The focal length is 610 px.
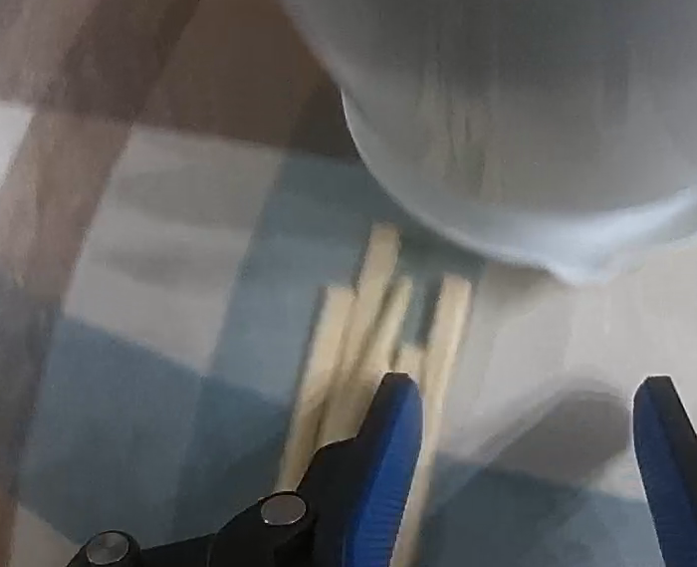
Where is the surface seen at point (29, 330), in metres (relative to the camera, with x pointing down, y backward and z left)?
(0.017, -0.185, 0.108)

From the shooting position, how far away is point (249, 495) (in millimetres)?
145

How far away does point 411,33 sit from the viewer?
0.063m

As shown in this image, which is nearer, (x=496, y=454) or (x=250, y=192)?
(x=496, y=454)

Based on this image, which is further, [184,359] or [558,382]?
[184,359]

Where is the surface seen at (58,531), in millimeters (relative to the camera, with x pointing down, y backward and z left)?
(74, -163, 94)

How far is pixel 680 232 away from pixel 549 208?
0.034m

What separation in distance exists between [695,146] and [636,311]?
0.053m

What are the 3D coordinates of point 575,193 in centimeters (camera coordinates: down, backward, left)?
(-1.5, -9.8, -3.8)

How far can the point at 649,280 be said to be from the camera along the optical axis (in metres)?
0.126

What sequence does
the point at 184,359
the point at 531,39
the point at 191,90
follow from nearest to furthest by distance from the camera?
the point at 531,39
the point at 184,359
the point at 191,90

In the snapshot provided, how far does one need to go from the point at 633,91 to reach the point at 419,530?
10.4 centimetres

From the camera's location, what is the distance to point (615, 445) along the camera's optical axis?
120mm

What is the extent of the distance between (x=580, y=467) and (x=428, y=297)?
5.2 centimetres

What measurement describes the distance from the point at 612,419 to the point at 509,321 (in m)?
0.032

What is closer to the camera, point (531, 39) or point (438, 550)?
point (531, 39)

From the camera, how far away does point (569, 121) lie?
0.072m

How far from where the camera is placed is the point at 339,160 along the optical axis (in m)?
0.161

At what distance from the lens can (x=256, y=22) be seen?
188mm

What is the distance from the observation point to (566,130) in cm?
7.5

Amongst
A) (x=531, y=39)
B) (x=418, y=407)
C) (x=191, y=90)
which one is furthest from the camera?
(x=191, y=90)

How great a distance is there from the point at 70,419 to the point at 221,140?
3.73 inches

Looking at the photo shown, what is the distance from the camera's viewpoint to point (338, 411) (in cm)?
14.1
